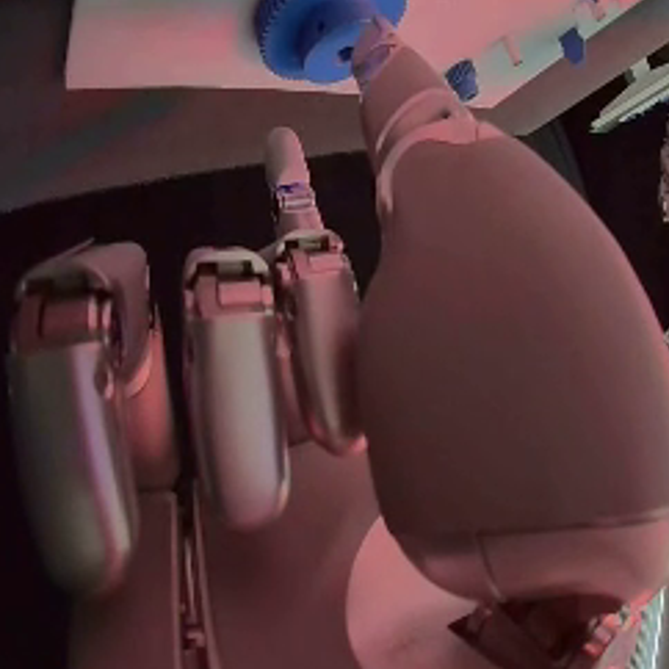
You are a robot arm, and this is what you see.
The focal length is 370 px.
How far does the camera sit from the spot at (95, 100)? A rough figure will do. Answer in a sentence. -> The range from the camera to the spot at (95, 100) is 12 centimetres.
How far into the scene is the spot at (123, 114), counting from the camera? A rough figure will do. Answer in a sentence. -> The distance between the lens and the spot at (123, 114) is 14 centimetres.
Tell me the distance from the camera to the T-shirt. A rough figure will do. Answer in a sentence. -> I don't see the T-shirt anywhere in the frame.
